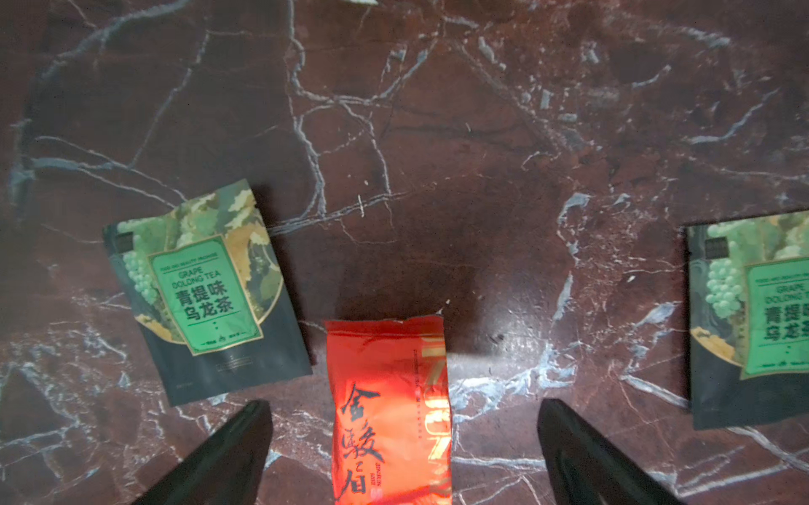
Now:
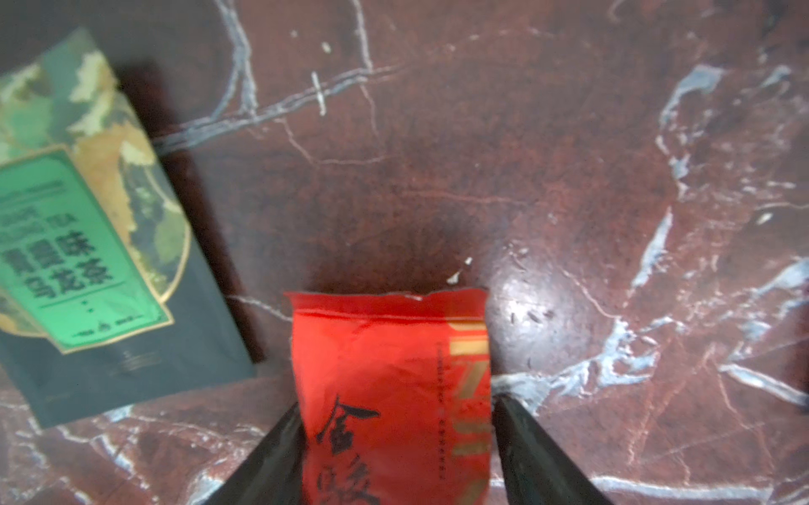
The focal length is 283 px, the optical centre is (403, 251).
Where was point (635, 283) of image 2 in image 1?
[554, 318]
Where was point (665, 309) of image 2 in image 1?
[577, 335]
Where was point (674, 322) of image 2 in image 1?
[584, 344]
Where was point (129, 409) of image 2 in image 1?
[225, 396]
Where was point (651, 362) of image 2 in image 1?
[572, 372]
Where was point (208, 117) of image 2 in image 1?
[298, 217]
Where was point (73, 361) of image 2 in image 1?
[198, 360]
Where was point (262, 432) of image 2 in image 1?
[310, 416]
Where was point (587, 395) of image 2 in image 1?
[531, 394]
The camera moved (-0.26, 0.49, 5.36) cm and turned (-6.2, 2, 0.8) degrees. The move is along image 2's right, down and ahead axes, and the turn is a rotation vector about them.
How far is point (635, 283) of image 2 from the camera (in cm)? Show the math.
Same point in image 1: (554, 318)
Lens distortion: small
Corrected for the turn = (554, 318) rotated by (6.2, -2, -0.8) degrees = (540, 284)
Parallax in x = 540 - 635 = -95 px
Pixels from centre = 540 - 403 = 137 px
Depth = (focal length × move right - pixels from centre × move ahead) / parallax = (283 × (-0.26) - 137 × 5.36) / (-95) = (-73.58 - 734.32) / (-95) = -807.9 / (-95) = 8.5 cm
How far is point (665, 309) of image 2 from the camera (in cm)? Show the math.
Same point in image 1: (577, 335)
Lens distortion: small
Corrected for the turn = (577, 335) rotated by (6.2, -2, -0.8) degrees = (560, 299)
Parallax in x = 560 - 665 = -105 px
Pixels from centre = 560 - 403 = 157 px
Depth = (focal length × move right - pixels from centre × move ahead) / parallax = (283 × (-0.26) - 157 × 5.36) / (-105) = (-73.58 - 841.52) / (-105) = -915.1 / (-105) = 8.7 cm
